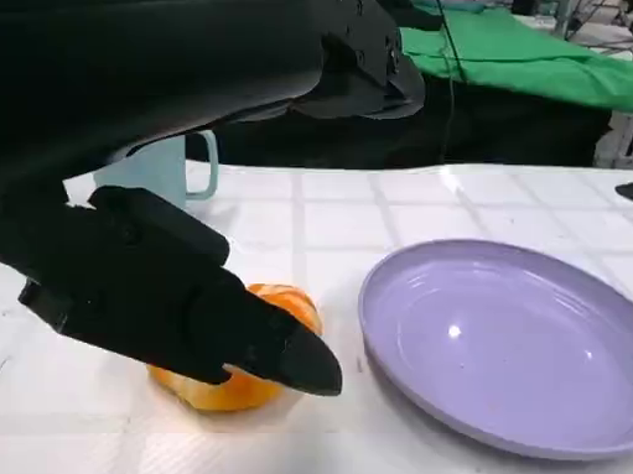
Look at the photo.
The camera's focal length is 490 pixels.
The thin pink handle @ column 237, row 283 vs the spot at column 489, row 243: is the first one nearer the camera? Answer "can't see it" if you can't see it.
can't see it
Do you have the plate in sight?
Yes
